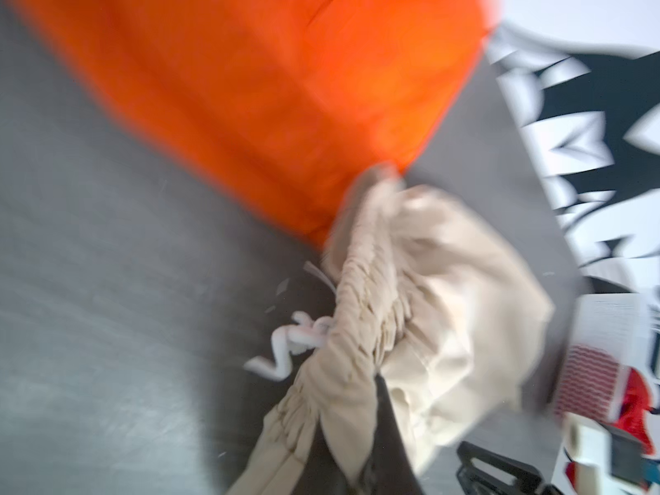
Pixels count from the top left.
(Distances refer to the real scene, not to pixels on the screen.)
Pixel [536, 382] and pixel [597, 223]: distance? Reply in plain English.
About 12.9 inches.
Let me know the depth of pixel [474, 452]. Reply in plain English.
10.0 inches from the camera.
distance camera pixel [178, 324]
Reply in plain English.
Maybe 7.5 inches.
how far away is pixel [536, 382] from the camera in this shot
Reply in plain English.
The depth is 20.9 inches.
